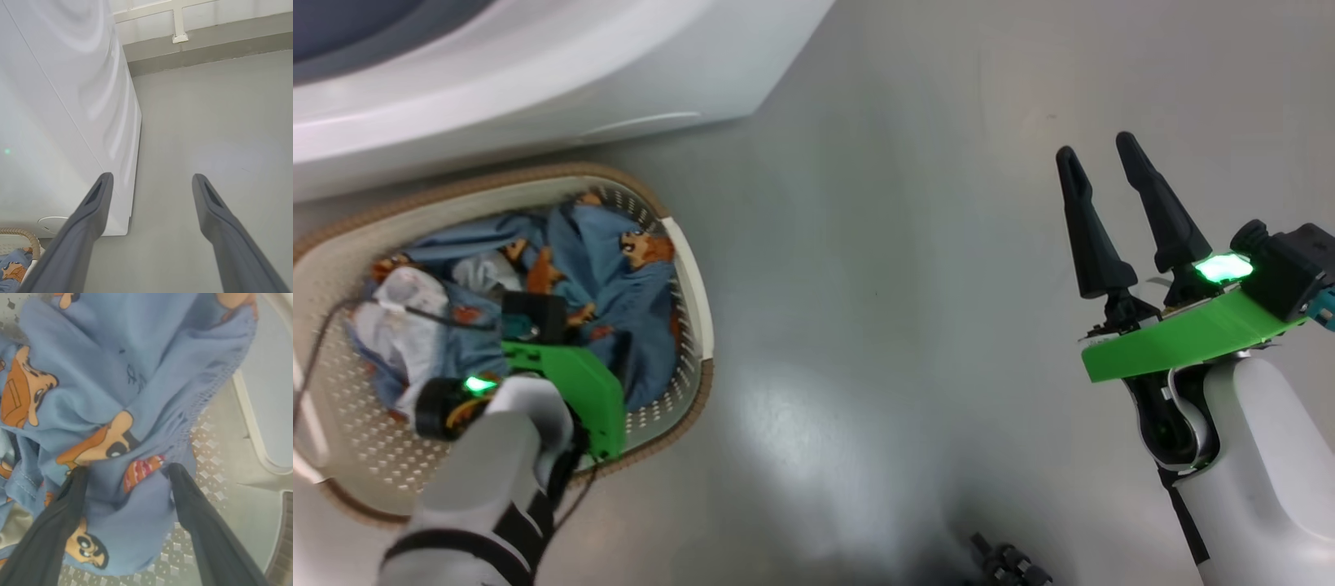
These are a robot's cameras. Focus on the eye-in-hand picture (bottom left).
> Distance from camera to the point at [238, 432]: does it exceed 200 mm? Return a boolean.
False
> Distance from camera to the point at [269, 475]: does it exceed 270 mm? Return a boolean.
False
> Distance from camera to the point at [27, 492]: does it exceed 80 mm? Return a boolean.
True
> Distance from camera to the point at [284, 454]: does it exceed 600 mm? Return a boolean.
False
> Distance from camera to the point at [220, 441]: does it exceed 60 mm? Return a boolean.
True
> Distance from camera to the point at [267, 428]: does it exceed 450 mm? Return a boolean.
False
